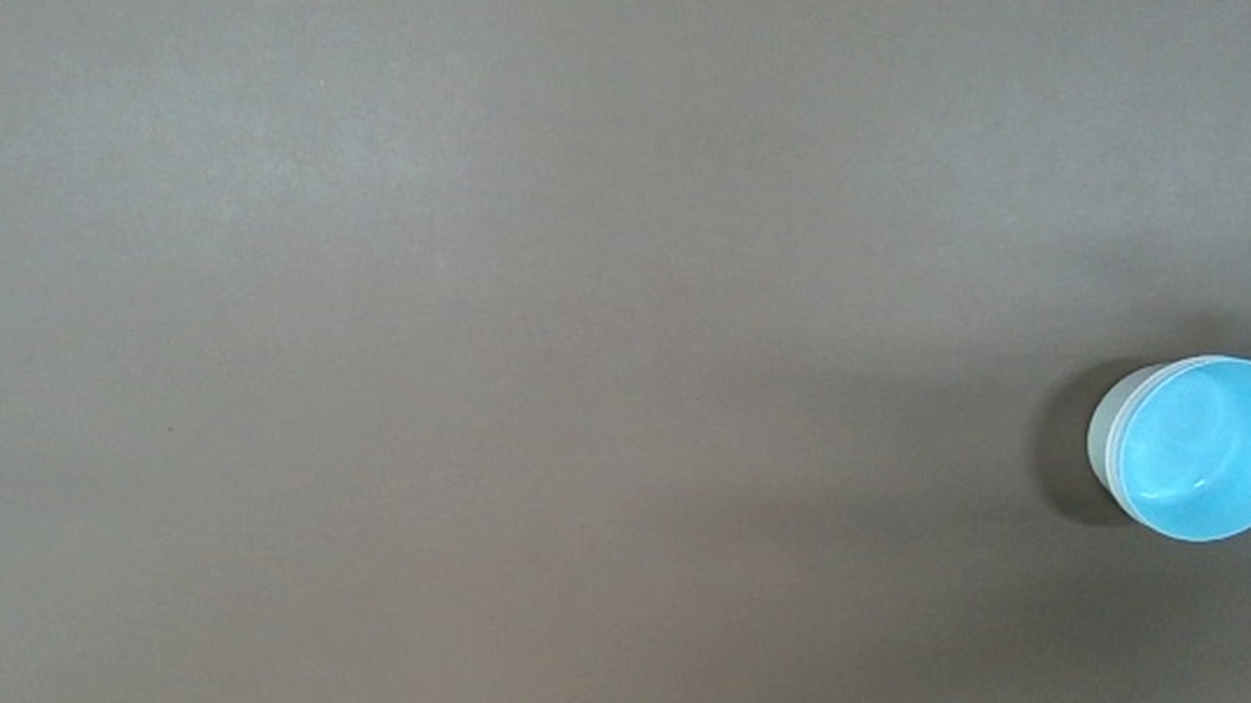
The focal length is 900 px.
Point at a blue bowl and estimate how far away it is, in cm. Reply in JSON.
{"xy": [1203, 448], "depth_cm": 58.9}
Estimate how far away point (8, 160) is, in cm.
58.4
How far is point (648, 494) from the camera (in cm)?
62.8
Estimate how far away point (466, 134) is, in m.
0.58
